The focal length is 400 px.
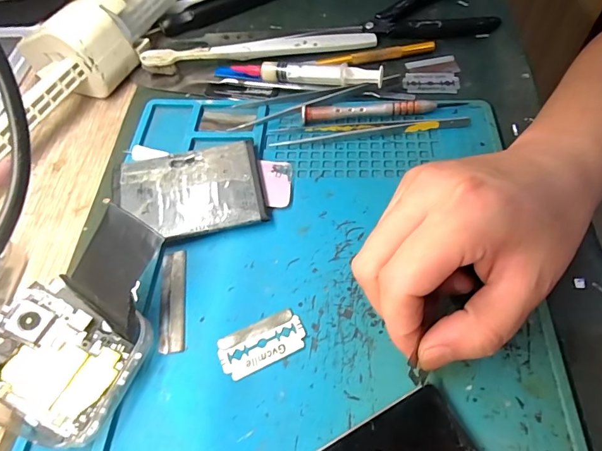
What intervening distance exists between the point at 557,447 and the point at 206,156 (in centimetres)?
23.9

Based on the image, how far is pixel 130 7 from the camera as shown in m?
0.31

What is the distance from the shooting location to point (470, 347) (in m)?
0.16

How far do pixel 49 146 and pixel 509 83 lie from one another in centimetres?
33.8

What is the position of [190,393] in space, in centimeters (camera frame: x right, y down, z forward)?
(-5.2, 7.9, 19.2)

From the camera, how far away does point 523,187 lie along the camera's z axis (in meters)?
0.16

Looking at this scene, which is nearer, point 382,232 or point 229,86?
point 382,232

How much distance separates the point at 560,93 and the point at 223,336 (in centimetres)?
24.3

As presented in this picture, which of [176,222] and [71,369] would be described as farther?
[176,222]

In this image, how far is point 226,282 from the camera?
0.22 meters

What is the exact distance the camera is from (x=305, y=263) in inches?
8.78

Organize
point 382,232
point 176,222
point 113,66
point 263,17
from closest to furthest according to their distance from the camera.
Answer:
point 382,232 < point 176,222 < point 113,66 < point 263,17

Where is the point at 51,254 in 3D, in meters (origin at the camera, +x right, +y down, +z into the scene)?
(-0.147, 0.017, 0.246)

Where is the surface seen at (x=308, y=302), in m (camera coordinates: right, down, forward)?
(0.005, 0.041, 0.210)

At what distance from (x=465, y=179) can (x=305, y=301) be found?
0.10 m

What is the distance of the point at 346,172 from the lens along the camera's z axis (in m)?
0.26

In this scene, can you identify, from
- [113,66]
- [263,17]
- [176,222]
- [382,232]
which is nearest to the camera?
[382,232]

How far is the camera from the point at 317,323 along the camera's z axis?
204 millimetres

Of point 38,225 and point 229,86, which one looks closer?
point 38,225

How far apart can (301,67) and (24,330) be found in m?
0.23

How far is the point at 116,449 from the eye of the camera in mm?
182

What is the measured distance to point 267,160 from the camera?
268mm

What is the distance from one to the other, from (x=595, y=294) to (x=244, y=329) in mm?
184
